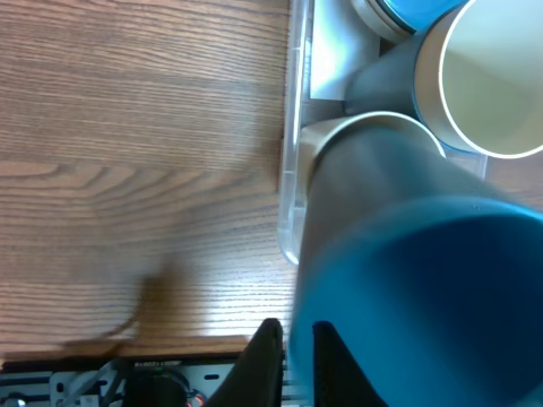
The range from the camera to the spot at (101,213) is 373 mm.
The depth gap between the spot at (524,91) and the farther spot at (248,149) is 160 mm.
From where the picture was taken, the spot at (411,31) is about 278 mm away.
